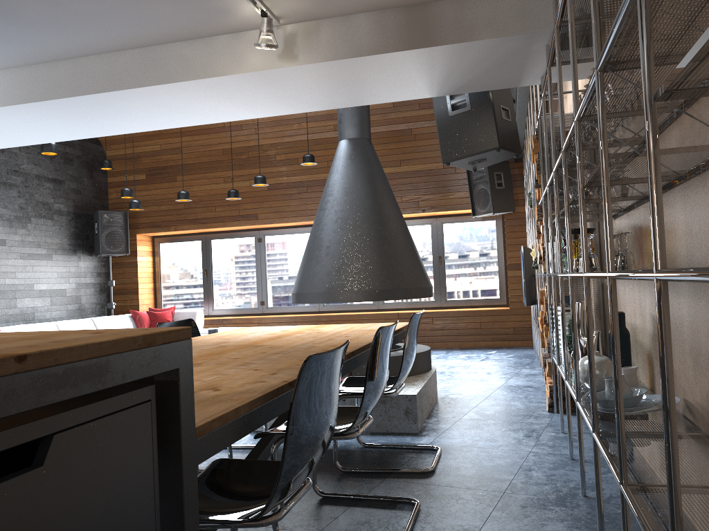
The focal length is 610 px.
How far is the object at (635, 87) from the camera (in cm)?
234.4
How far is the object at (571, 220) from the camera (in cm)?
449.0
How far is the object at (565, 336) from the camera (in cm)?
408.3
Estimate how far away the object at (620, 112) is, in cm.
256.1
